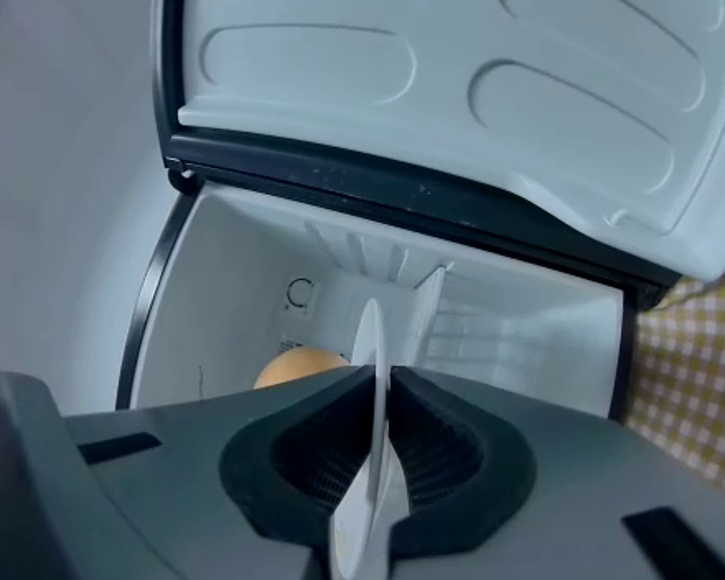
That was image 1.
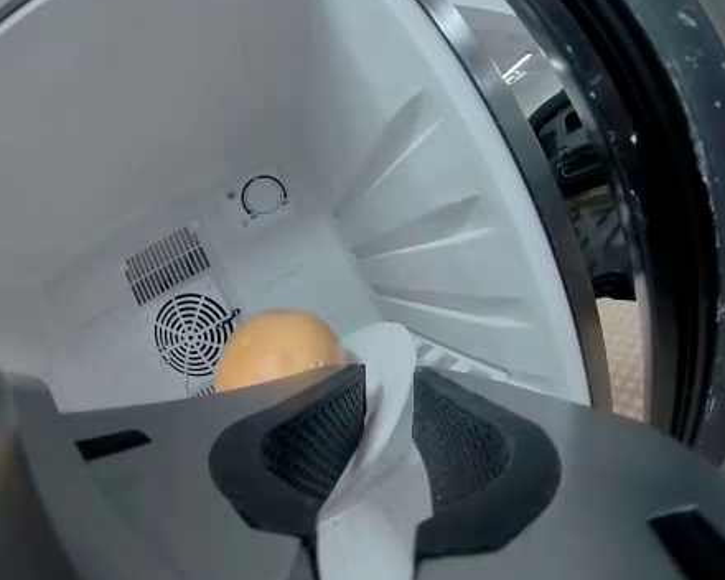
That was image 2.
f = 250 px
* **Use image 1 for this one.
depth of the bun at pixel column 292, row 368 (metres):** 0.129
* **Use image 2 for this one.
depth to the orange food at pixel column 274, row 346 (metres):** 0.124
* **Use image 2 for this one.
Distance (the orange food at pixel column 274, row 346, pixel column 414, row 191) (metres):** 0.102
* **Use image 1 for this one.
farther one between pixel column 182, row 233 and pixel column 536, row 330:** pixel column 536, row 330
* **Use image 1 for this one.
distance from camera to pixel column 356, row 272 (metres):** 0.384
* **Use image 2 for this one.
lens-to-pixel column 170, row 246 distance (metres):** 0.218
